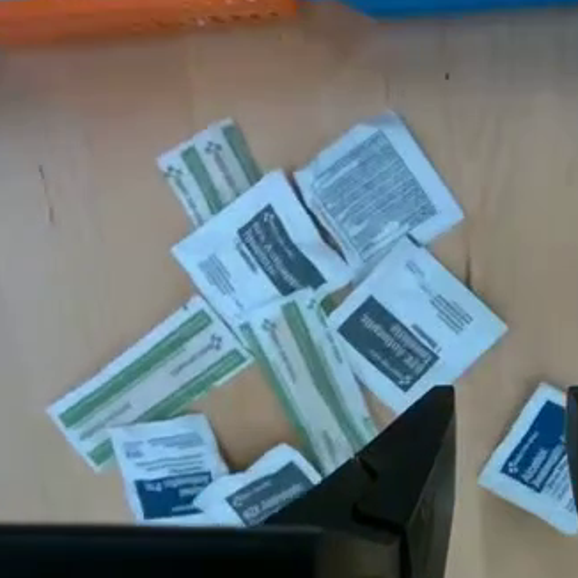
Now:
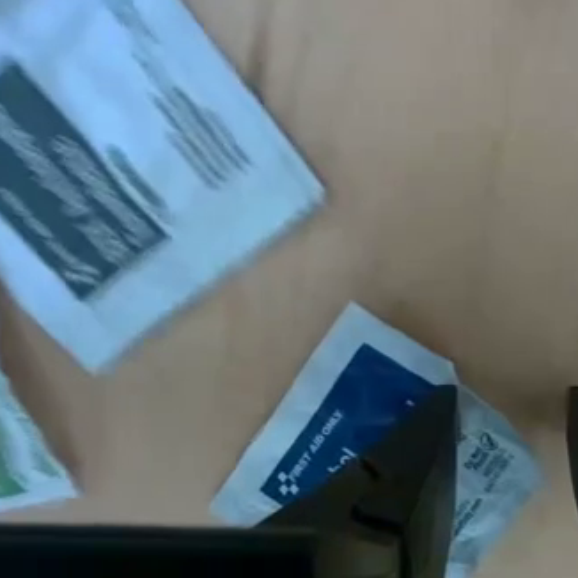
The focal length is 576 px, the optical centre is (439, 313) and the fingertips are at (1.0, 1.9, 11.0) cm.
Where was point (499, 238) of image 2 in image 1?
out of view
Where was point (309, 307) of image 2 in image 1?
[507, 381]
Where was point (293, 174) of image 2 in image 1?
[492, 321]
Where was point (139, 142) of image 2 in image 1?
[424, 320]
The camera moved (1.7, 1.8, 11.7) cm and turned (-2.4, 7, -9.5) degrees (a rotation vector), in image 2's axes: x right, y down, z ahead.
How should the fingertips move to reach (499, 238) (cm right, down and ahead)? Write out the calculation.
In image 1: out of view, so can't triangulate
Depth by eye ≈ 9.8 cm
Right of the camera = (x - centre x) × depth / focal length = (499 - 439) × 9.8 / 576 = 1.0 cm
Down from the camera = (y - centre y) × depth / focal length = (238 - 313) × 9.8 / 576 = -1.3 cm
Offset = (right, down, depth) - fingertips = (1.0, -1.3, 9.8) - (1.0, 1.9, 11.0) = (0.0, -3.2, -1.2) cm
Would closing now pinch that exact spot? no
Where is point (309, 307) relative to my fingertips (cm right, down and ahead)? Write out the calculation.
In image 1: (507, 381)
Lens distortion: small
Corrected for the turn = (507, 381) rotated by (2.4, -7, 9.5) degrees = (426, 361)
Parallax in x = 426 - 309 = 117 px
Pixels from centre = 426 - 439 = -13 px
Depth = (focal length × move right - pixels from centre × move ahead) / parallax = (576 × 1.7 - (-13) × 11.7) / 117 = (979.2 - (-152.1)) / 117 = 1131.3 / 117 = 9.7 cm
Right of the camera = (x - centre x) × depth / focal length = (309 - 439) × 9.7 / 576 = -2.2 cm
Down from the camera = (y - centre y) × depth / focal length = (307 - 313) × 9.7 / 576 = -0.1 cm
Offset = (right, down, depth) - fingertips = (-2.2, -0.1, 9.7) - (1.0, 1.9, 11.0) = (-3.2, -2.0, -1.3) cm
Would closing now pinch that exact spot? no
